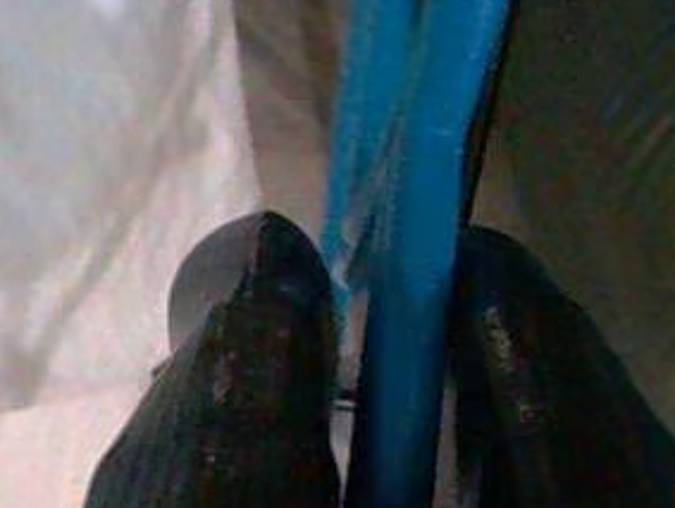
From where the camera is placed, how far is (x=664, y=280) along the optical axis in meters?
0.61

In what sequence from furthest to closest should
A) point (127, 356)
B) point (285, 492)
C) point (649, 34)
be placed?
1. point (649, 34)
2. point (127, 356)
3. point (285, 492)

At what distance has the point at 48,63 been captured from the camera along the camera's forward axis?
0.773 feet

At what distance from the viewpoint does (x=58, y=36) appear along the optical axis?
0.23 m

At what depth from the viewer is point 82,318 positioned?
314 mm

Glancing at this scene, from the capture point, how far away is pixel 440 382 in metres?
0.08

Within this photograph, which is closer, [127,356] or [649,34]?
[127,356]

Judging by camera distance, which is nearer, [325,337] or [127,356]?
[325,337]

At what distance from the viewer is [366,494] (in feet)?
0.25

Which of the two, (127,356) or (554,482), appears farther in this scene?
(127,356)

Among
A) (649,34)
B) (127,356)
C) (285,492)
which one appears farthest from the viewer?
(649,34)

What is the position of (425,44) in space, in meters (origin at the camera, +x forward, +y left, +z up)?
(0.077, -0.007, 0.017)

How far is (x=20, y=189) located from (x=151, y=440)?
0.20 metres

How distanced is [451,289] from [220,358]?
21 millimetres

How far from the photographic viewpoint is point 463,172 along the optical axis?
80 millimetres

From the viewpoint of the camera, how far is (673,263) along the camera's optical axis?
0.60 meters

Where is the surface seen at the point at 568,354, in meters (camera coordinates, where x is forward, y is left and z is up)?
(0.072, -0.017, -0.007)

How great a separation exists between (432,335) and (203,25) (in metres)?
0.25

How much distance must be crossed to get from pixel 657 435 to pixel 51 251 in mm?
235

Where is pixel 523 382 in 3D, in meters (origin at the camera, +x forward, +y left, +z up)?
(0.070, -0.013, -0.009)

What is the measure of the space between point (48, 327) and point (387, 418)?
0.799 ft

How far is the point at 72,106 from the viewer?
251mm

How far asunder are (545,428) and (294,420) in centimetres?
1.7
